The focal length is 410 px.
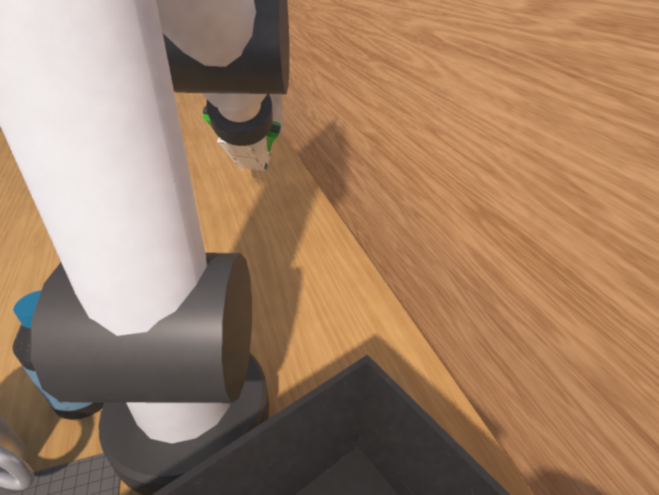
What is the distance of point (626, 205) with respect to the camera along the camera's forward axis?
324 millimetres

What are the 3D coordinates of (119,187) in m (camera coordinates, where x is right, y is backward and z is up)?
(-0.103, -0.203, 0.029)

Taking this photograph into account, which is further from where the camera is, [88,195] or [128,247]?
[128,247]

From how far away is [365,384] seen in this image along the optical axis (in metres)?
0.307

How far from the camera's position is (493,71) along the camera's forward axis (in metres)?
0.428

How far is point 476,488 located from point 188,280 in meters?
0.211

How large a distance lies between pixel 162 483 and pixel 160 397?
85 millimetres

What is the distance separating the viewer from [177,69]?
39.0cm

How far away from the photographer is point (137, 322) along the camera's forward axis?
0.818ft

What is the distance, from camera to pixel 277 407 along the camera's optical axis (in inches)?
15.61

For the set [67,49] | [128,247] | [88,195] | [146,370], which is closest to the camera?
[67,49]

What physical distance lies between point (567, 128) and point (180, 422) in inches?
15.78

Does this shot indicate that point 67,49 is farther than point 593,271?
No

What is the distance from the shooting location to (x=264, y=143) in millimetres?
643

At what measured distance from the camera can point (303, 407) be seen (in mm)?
268

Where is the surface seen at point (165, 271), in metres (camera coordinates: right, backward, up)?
(-0.095, -0.241, -0.014)

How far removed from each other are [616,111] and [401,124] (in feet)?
1.113

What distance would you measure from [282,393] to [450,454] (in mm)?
199

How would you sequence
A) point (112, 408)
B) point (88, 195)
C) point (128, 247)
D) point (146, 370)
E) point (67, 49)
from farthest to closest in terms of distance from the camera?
1. point (112, 408)
2. point (146, 370)
3. point (128, 247)
4. point (88, 195)
5. point (67, 49)

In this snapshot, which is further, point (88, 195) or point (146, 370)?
point (146, 370)

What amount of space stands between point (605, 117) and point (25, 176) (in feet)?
1.292

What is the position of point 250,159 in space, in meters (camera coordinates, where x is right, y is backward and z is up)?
(-0.122, -0.634, 0.134)

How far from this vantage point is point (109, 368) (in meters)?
0.257
